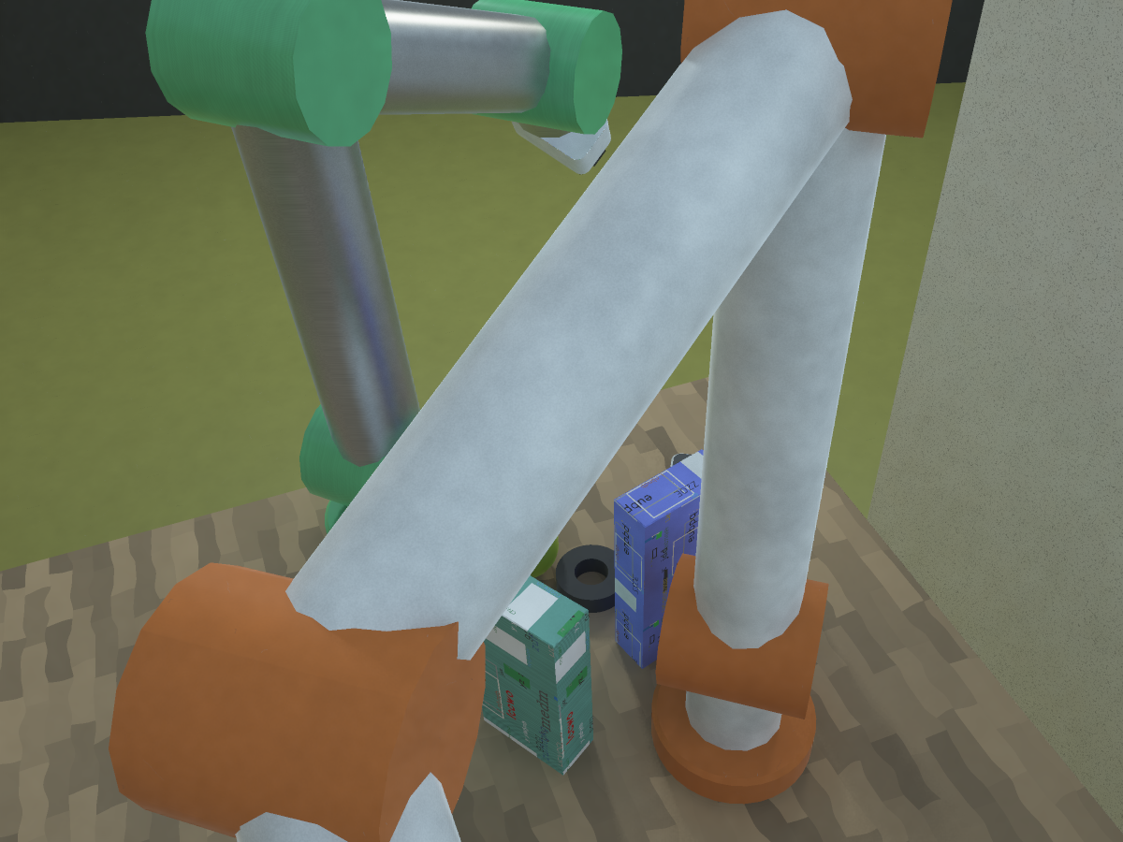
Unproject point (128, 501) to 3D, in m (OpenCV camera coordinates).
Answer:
(-0.946, 0.177, 2.263)

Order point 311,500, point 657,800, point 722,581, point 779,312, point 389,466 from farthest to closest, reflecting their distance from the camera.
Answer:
point 311,500 > point 657,800 > point 722,581 > point 779,312 > point 389,466

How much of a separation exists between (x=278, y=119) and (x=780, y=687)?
0.509m

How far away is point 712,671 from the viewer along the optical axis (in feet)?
2.411

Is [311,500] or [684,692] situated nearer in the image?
[684,692]

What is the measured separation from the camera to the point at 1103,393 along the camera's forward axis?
3.335 feet

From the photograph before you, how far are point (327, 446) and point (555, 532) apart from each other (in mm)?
561

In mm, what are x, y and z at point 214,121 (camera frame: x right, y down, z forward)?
(-238, -206, 710)

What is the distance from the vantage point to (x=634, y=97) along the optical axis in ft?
12.077

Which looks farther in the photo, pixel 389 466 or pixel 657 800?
pixel 657 800

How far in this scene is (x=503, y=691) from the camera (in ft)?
2.689

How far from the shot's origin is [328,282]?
2.567 ft

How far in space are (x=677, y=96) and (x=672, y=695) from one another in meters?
0.551

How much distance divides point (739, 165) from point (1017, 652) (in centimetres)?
104.2

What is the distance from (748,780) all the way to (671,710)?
82mm

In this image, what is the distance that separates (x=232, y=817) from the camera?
374 mm

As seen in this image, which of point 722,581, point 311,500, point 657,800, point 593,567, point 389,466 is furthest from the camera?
point 311,500

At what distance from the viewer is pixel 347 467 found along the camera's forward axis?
0.934m

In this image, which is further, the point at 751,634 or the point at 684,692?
the point at 684,692

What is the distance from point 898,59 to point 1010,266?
74.4 centimetres

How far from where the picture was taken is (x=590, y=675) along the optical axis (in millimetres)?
799

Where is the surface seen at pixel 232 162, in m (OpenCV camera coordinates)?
(-1.092, -0.859, 3.438)

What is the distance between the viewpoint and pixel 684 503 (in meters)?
0.806
